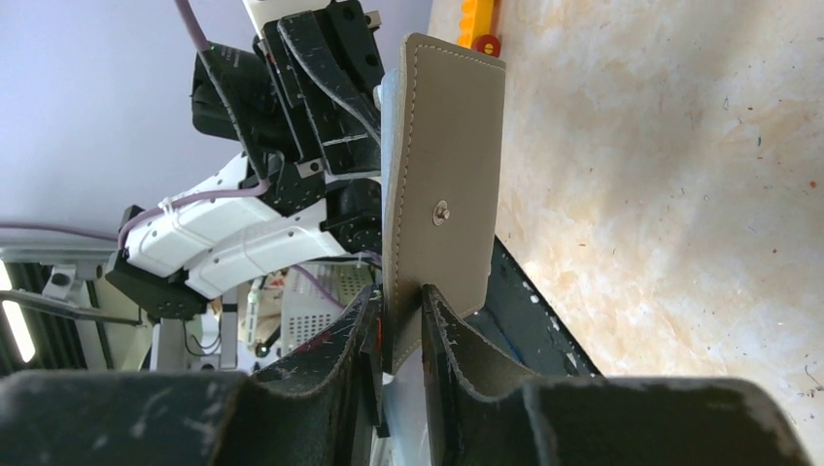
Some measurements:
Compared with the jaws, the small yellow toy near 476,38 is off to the right.
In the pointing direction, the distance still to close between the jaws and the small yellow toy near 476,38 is 14 in.
